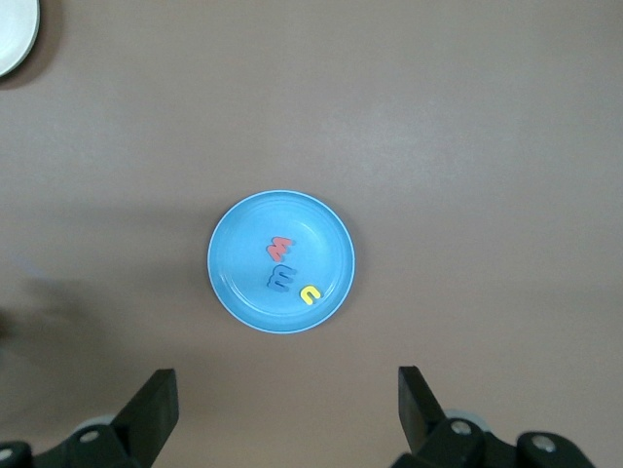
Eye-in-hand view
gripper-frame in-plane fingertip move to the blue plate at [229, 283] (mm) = left by 103 / down by 48
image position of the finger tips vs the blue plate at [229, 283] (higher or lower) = lower
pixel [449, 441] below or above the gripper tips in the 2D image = below
